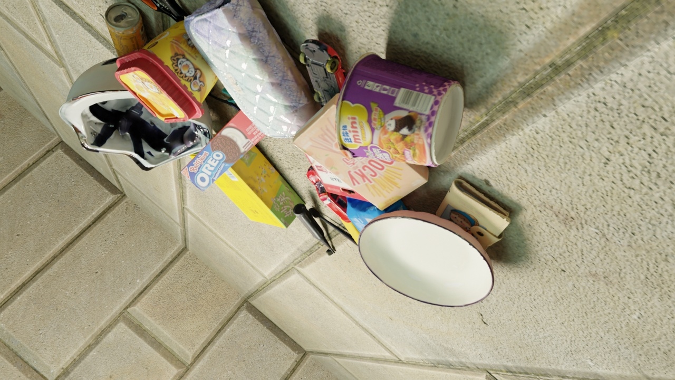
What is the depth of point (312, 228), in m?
0.997
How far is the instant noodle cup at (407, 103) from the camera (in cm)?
48.7
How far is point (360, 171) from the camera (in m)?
0.593
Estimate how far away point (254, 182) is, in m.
0.957
